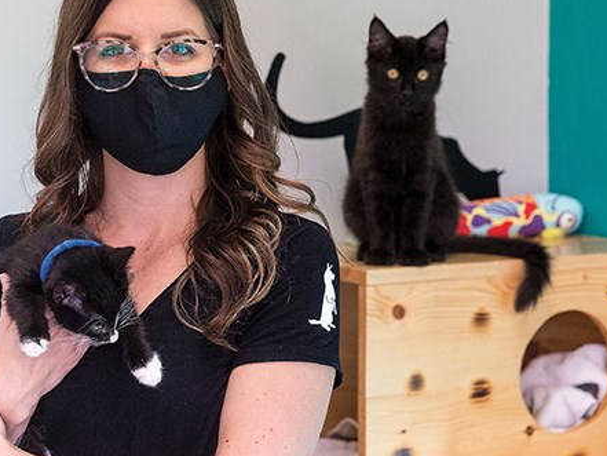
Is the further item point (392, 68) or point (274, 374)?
point (392, 68)

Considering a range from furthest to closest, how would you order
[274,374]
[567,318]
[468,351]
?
[567,318], [468,351], [274,374]

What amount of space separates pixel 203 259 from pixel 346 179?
3.19ft

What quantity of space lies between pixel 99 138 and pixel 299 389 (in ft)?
1.24

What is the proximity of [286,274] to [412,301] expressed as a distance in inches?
25.2

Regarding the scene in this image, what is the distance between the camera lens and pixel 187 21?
1347mm

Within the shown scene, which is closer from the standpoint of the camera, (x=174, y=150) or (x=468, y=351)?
(x=174, y=150)

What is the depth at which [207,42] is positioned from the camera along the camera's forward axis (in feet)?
4.46

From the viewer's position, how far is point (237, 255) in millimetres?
1324

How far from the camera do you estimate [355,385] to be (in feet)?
7.38

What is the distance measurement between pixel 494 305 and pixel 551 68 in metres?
0.68

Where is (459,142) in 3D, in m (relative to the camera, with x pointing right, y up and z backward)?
(0.30, 0.16, -2.41)

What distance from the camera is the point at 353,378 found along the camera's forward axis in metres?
2.26

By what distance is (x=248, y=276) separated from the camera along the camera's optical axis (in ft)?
4.32

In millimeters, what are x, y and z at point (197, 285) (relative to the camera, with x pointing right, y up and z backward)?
(-113, -62, -1326)

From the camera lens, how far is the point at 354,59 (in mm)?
2292

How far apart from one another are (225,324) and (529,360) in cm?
115

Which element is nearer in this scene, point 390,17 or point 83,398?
point 83,398

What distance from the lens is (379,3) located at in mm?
2314

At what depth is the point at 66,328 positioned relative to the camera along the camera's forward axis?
49.8 inches

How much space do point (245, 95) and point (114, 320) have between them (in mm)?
312

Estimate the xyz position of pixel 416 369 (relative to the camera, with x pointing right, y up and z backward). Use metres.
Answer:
(0.18, -0.22, -1.95)

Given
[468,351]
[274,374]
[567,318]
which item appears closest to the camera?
[274,374]
